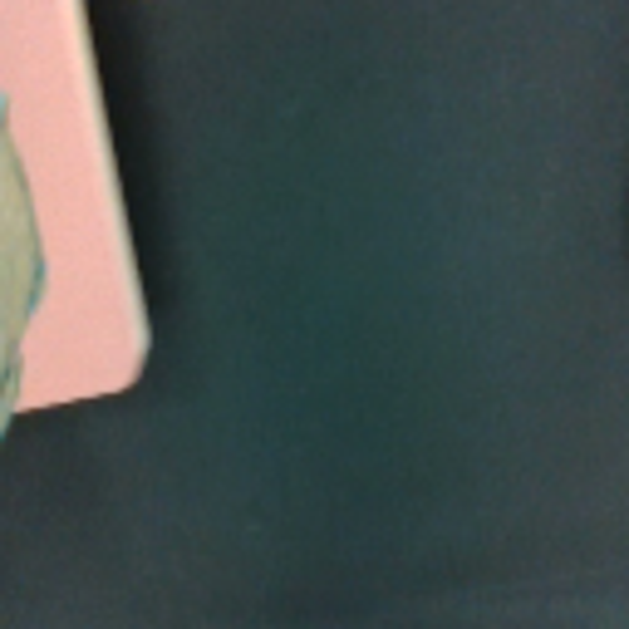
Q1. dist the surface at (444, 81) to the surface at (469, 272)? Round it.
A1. 5 cm

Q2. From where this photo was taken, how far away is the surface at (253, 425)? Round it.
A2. 24 cm

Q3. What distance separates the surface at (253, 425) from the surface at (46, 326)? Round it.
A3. 9 cm

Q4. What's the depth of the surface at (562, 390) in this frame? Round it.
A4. 24 cm

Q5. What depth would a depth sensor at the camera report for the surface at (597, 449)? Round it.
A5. 25 cm

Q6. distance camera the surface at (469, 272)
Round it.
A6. 23 cm

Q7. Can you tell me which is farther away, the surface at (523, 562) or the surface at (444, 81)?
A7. the surface at (523, 562)

